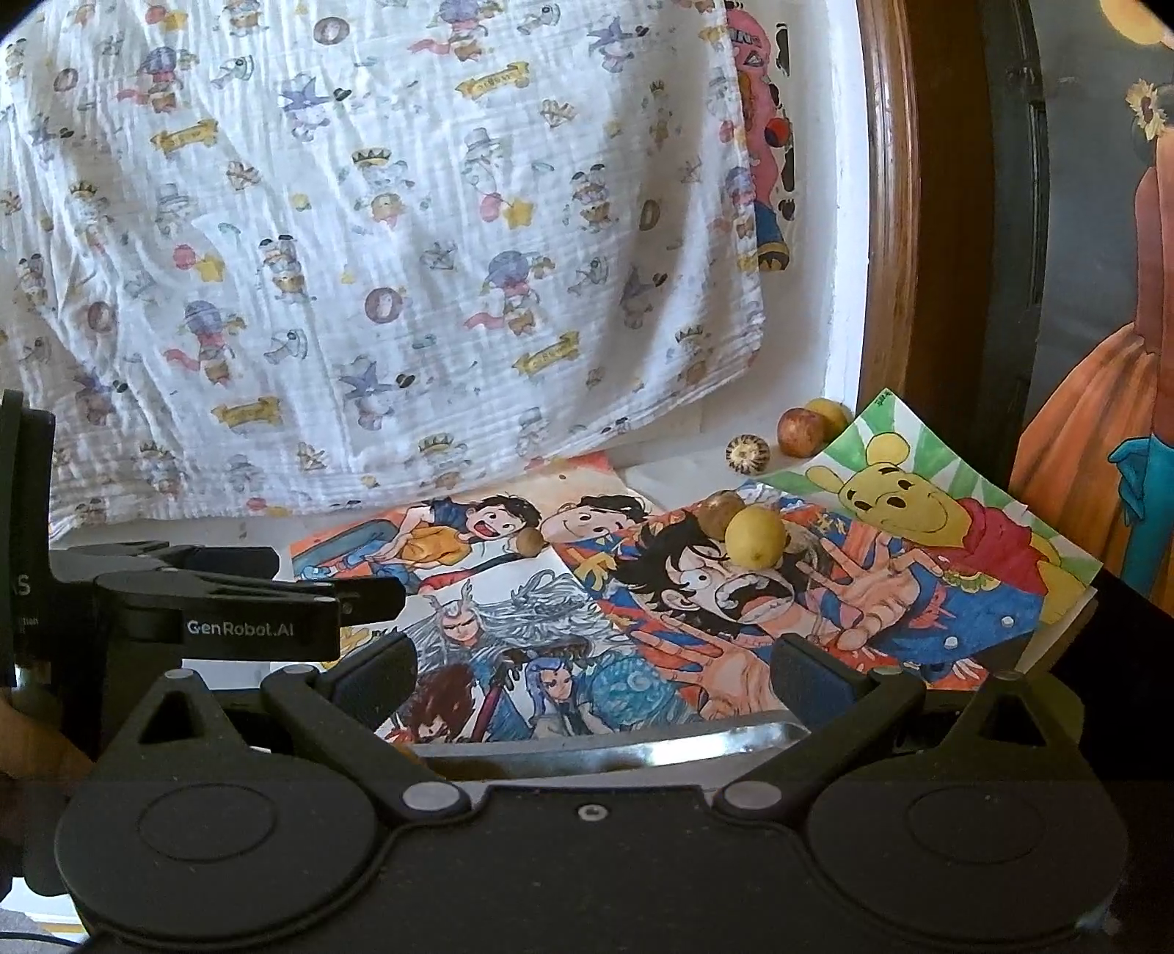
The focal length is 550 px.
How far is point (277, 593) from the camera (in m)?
0.157
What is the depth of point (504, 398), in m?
0.539
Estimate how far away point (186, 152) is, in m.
0.315
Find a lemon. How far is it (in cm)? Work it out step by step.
Position in the image: (756, 534)
Endpoints: (756, 505), (756, 569)
Size in the image = 569 - 505 = 64 px
Real size ≈ 5.6 cm
Distance from the camera = focal length × real size / size in the image = 550 × 5.6 / 64 = 48.1 cm
